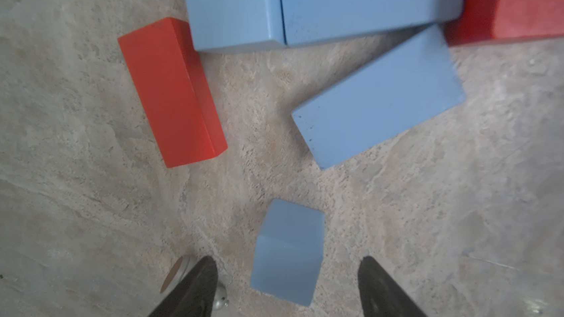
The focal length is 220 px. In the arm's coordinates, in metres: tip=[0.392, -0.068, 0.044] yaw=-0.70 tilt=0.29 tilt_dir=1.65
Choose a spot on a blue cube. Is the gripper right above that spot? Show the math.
Blue cube: at (289, 246)
Spot straight below the gripper: (289, 261)
Error right in the picture ~ 0.001 m
Error up in the picture ~ 0.008 m
Picture right, in the arm's axes = (cos(yaw), sin(yaw)) = (cos(-0.70), sin(-0.70)) = (0.765, -0.644)
Picture up, in the arm's axes = (-sin(yaw), cos(yaw)) = (0.644, 0.765)
Move = error right * picture right + error up * picture up = 0.001 * (0.765, -0.644) + 0.008 * (0.644, 0.765) = (0.006, 0.005) m
Target = tip + move = (0.392, -0.068) + (0.006, 0.005) = (0.398, -0.063) m
Length of the move = sqrt(0.006**2 + 0.005**2) = 0.008 m
Lined up (within 0.02 m)? 0.008 < 0.02, so yes
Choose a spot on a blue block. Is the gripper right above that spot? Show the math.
Blue block: at (407, 86)
Spot straight below the gripper: (289, 261)
Error right in the picture ~ 0.043 m
Error up in the picture ~ 0.069 m
Picture right, in the arm's axes = (cos(yaw), sin(yaw)) = (cos(-0.70), sin(-0.70)) = (0.765, -0.644)
Picture up, in the arm's axes = (-sin(yaw), cos(yaw)) = (0.644, 0.765)
Move = error right * picture right + error up * picture up = 0.043 * (0.765, -0.644) + 0.069 * (0.644, 0.765) = (0.077, 0.025) m
Target = tip + move = (0.392, -0.068) + (0.077, 0.025) = (0.469, -0.043) m
Length of the move = sqrt(0.077**2 + 0.025**2) = 0.081 m
Lined up (within 0.02 m)? 0.081 >= 0.02, so no
